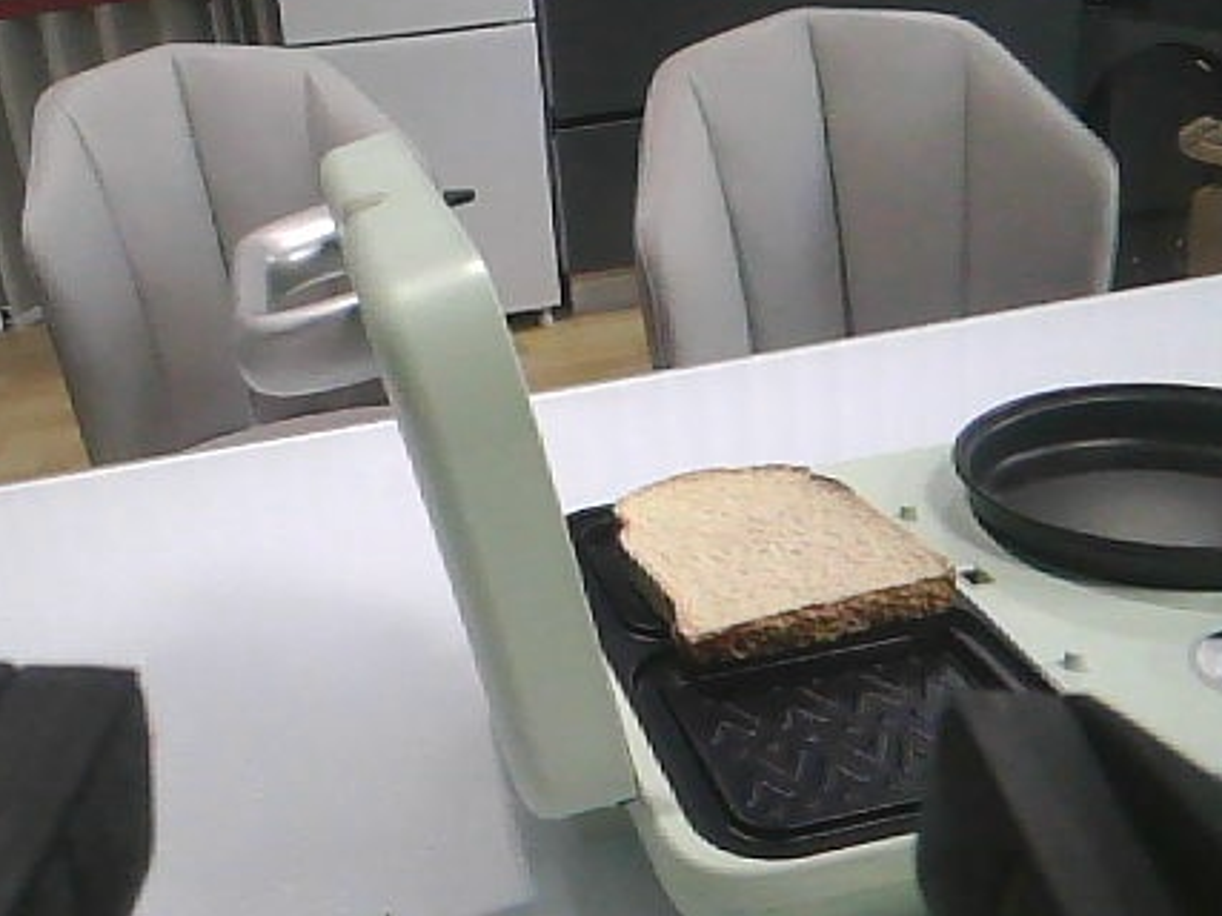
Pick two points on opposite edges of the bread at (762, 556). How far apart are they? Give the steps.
Physical size ≈ 10.4 cm
Opposite edges: (641, 581), (902, 529)
Apparent size = sqrt((902 - 641)^2 + (581 - 529)^2) = 266 px
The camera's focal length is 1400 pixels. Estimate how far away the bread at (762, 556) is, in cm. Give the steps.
Distance = focal length * physical size / apparent size = 1400 * 10.4 / 266 = 54.7 cm
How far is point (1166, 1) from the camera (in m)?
2.195
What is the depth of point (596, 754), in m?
0.375
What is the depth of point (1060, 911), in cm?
8.5
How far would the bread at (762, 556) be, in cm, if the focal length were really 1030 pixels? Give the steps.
Distance = focal length * physical size / apparent size = 1030 * 10.4 / 266 = 40.3 cm
